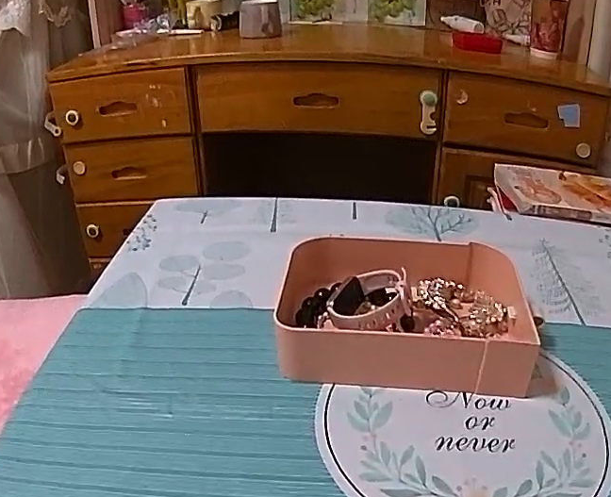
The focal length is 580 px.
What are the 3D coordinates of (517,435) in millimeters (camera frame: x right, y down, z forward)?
(139, 116, 346)

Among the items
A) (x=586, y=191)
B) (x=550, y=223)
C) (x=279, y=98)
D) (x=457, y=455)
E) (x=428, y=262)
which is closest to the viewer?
(x=457, y=455)

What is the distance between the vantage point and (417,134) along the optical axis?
1.156 meters

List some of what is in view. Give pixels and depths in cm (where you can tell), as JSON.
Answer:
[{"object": "white band", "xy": [365, 311]}, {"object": "wooden desk", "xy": [321, 99], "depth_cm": 115.1}, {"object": "book", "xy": [570, 195], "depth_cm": 93.0}, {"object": "pink box", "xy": [396, 358], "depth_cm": 37.4}]

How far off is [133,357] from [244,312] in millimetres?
98

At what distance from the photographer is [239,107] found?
1.180 meters

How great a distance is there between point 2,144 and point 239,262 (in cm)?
96.5

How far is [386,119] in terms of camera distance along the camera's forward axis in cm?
114.9

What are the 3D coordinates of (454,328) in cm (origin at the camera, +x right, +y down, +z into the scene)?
(11.5, 5.9, 43.5)

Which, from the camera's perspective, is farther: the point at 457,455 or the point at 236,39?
the point at 236,39

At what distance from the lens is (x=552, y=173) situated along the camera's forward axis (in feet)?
3.355

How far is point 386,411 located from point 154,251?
30.3 centimetres

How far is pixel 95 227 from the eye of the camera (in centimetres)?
136.6

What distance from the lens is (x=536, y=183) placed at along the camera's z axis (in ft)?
3.159

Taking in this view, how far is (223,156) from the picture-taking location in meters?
1.337

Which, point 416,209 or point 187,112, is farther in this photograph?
point 187,112

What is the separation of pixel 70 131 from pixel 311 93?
21.34 inches

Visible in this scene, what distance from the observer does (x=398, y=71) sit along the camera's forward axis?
1.099 meters
